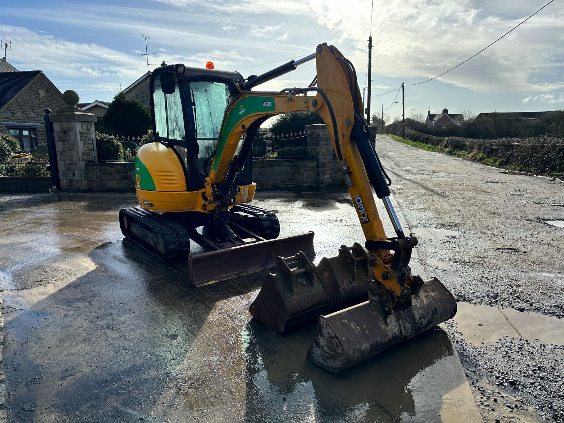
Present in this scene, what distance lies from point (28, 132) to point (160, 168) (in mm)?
28564

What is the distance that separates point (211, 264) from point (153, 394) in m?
2.19

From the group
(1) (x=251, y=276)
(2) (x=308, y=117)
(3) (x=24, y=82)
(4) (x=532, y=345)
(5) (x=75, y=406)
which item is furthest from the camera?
(3) (x=24, y=82)

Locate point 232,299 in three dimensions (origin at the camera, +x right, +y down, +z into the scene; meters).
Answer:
(-0.57, 1.01, 4.61)

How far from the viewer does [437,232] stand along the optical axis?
7348 millimetres

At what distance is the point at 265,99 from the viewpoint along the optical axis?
15.4ft

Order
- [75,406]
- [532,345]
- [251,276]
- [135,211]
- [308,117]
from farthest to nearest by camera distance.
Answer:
[308,117], [135,211], [251,276], [532,345], [75,406]

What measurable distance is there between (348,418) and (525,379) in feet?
4.79

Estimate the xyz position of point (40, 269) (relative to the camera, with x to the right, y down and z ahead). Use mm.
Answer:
(-3452, 829, 5723)

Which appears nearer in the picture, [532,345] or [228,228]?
[532,345]

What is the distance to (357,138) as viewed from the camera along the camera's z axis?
12.0ft

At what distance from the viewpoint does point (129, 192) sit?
42.7ft

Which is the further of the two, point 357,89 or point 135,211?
point 135,211

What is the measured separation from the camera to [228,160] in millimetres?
5547

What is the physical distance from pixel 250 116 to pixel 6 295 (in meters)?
3.66

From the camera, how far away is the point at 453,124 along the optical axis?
135 feet

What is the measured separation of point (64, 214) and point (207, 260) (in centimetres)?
645

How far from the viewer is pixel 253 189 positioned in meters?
6.53

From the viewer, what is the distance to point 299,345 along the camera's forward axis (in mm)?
3609

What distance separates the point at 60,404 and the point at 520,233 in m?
7.30

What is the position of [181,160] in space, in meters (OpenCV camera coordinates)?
(-1.47, -0.75, 5.87)

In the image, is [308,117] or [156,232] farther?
[308,117]

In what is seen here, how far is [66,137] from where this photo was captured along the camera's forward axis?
42.0 ft
